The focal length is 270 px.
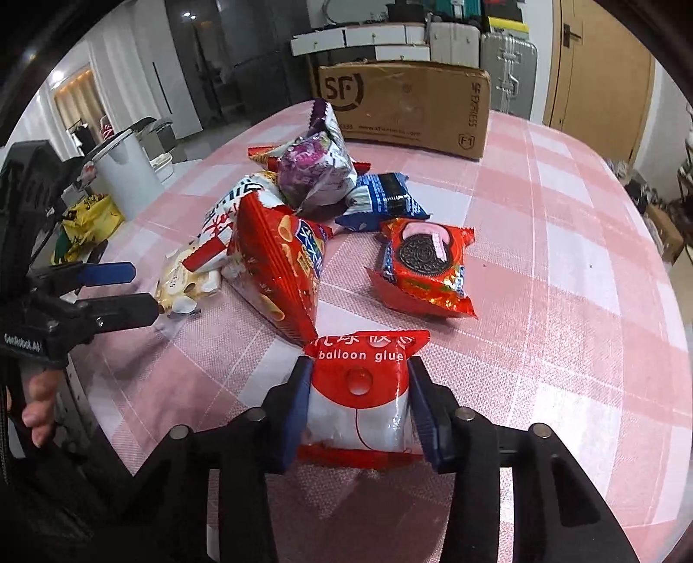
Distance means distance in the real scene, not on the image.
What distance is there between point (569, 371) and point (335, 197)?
0.19m

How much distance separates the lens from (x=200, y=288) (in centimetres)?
16.5

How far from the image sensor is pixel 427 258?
0.14 meters

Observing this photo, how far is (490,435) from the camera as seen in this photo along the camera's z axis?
65mm

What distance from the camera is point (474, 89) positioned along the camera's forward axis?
0.606 ft

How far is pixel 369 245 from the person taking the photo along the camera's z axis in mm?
190

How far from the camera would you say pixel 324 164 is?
0.15m

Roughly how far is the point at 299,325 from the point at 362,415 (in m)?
0.06

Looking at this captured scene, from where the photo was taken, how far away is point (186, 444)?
6.0 cm

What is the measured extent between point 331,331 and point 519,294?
4.87 inches

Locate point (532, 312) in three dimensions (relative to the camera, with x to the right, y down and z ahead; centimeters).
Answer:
(11.1, 0.8, 14.5)

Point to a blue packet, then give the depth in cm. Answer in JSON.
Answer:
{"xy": [381, 199], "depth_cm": 17.9}

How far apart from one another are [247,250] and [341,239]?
94mm

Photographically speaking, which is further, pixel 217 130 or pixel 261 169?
pixel 217 130

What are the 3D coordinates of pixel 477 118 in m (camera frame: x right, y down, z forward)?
(0.125, -0.191, 0.210)

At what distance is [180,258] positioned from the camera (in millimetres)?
183

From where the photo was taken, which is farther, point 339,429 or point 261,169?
point 261,169

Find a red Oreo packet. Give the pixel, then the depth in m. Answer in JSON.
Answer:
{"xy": [425, 269], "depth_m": 0.132}

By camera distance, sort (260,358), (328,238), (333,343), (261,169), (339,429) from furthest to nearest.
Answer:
1. (261,169)
2. (328,238)
3. (260,358)
4. (333,343)
5. (339,429)

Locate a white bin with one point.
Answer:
[125,169]
